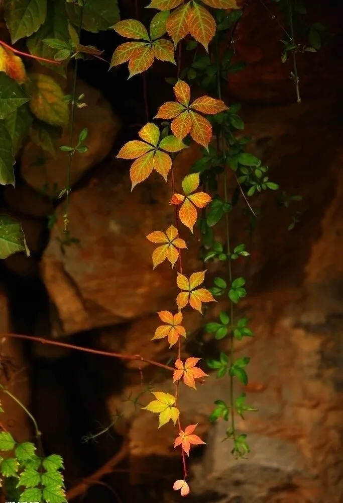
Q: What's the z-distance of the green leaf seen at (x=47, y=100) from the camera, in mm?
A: 1238 mm from the camera.
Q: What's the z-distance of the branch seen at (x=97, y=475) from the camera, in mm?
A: 1467 mm from the camera.
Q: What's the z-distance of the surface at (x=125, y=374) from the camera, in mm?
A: 1423 mm from the camera.
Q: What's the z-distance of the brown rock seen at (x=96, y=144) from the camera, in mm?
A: 1357 mm from the camera.
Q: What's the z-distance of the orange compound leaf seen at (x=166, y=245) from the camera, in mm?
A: 1082 mm from the camera.
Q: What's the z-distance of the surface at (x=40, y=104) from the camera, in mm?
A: 1238 mm from the camera.
